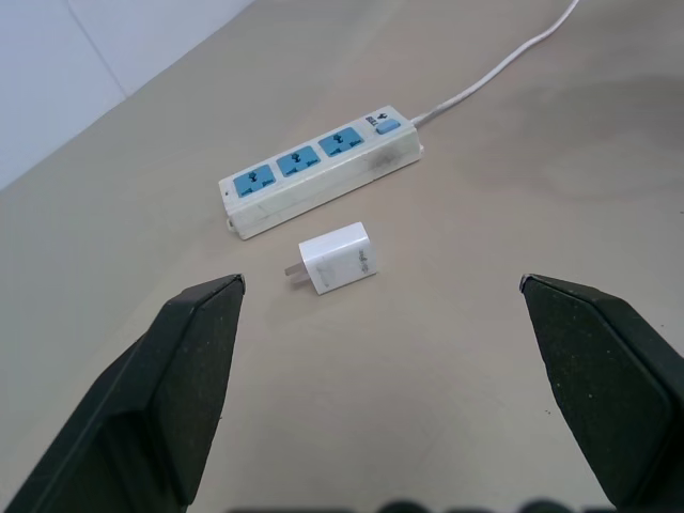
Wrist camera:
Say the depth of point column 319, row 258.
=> Around 11.4 inches.
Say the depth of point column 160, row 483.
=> Around 2.6 inches.
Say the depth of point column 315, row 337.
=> Around 11.5 inches.
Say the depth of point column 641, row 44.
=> Around 16.4 inches.
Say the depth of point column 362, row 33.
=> Around 24.5 inches.
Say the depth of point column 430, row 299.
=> Around 11.3 inches.
